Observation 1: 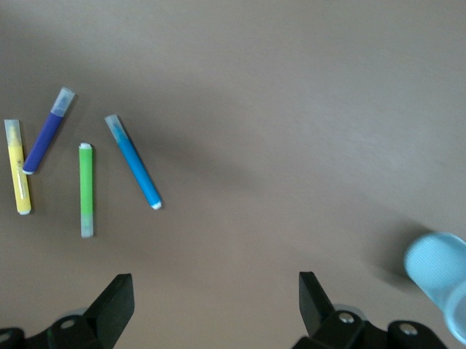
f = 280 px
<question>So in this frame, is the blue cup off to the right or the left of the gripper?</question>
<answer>Right</answer>
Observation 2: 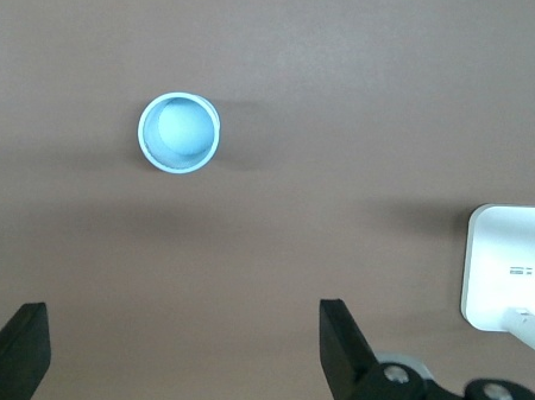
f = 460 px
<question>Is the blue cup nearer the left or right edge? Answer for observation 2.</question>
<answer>Left</answer>
